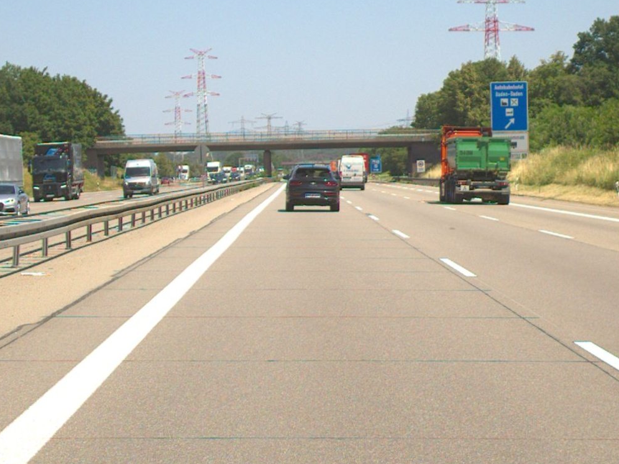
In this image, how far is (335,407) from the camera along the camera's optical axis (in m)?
13.6

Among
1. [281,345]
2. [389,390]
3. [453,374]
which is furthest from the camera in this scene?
[281,345]

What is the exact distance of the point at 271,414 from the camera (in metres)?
13.2

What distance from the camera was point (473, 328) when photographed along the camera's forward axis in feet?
65.6

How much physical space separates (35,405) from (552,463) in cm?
400

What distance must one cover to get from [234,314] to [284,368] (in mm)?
5909

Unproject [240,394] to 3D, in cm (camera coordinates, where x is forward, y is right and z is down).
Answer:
(1425, -46, 108)

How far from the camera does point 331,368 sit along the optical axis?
52.6 feet

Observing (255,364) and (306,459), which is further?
(255,364)

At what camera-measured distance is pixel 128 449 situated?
37.8 ft

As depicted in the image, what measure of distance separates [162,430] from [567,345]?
6.79 m

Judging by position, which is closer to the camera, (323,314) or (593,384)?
(593,384)

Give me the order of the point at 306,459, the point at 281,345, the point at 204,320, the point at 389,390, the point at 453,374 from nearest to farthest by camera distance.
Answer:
the point at 306,459 < the point at 389,390 < the point at 453,374 < the point at 281,345 < the point at 204,320

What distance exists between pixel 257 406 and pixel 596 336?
6344 mm

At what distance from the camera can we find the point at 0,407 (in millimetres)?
13490

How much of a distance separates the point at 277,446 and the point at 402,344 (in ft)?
22.2

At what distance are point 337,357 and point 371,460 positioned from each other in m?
6.09

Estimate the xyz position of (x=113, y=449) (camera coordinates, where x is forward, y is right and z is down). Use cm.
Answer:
(1143, -105, 116)

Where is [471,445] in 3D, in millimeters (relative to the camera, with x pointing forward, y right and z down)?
(11731, 891, 1168)

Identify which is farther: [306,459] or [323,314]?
[323,314]

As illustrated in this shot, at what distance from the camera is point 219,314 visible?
2183 centimetres

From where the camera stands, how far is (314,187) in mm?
76443

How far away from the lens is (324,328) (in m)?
19.9
